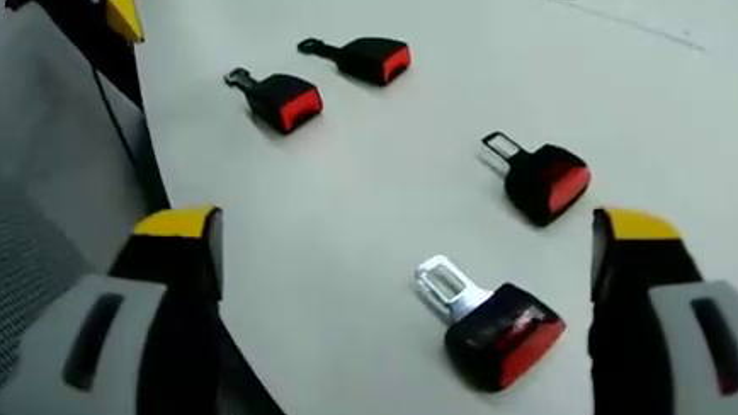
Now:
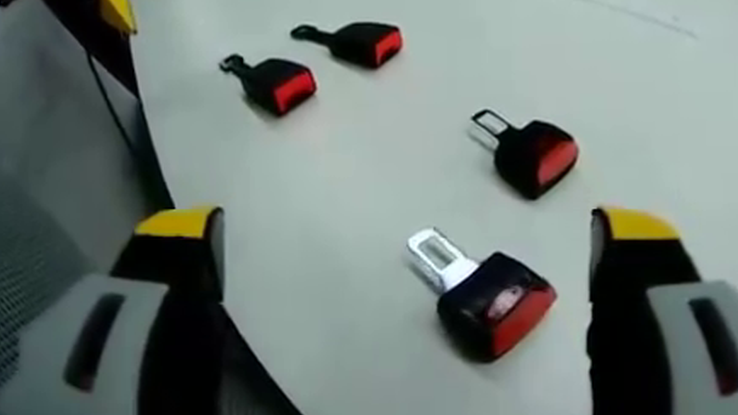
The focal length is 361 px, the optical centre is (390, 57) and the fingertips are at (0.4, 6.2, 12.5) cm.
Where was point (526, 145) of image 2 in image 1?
[537, 170]
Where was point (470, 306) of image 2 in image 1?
[478, 338]
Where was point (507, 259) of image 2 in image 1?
[517, 290]
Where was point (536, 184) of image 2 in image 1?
[547, 211]
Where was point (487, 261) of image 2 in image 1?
[496, 291]
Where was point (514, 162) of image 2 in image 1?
[525, 187]
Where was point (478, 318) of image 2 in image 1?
[487, 349]
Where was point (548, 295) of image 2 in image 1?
[557, 326]
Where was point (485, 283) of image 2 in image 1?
[494, 314]
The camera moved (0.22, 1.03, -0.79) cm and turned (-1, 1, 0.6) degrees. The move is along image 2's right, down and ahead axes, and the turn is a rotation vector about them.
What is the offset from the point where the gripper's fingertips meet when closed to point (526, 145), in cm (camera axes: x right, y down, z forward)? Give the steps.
Same point in image 1: (537, 170)
Lens distortion: too large to triangulate
Estimated depth ≈ 22.1 cm
Right of the camera ≈ 8.9 cm
Down from the camera ≈ 5.8 cm
Offset = (right, down, depth) − fingertips = (8.9, 5.8, 22.1) − (0.4, 6.2, 12.5) = (8.5, -0.4, 9.6) cm
Between the fingers? no
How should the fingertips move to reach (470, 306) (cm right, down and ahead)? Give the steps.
Same point in image 1: (478, 338)
Lens distortion: too large to triangulate
Estimated depth ≈ 13.6 cm
Right of the camera ≈ 3.7 cm
Down from the camera ≈ 11.6 cm
Offset = (right, down, depth) − fingertips = (3.7, 11.6, 13.6) − (0.4, 6.2, 12.5) = (3.3, 5.4, 1.1) cm
Between the fingers? no
